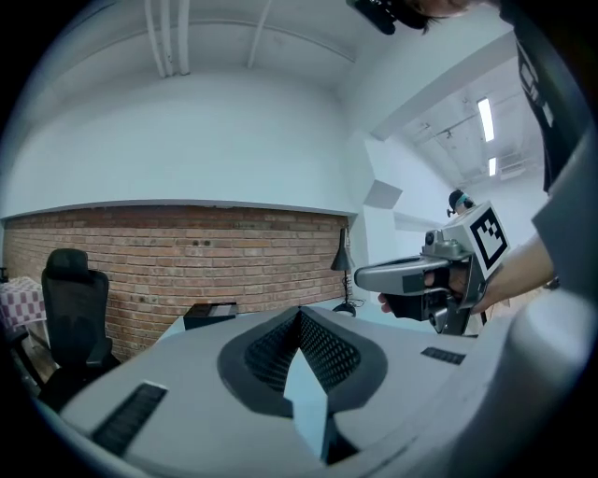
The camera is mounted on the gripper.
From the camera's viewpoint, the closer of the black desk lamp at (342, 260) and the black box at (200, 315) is the black box.
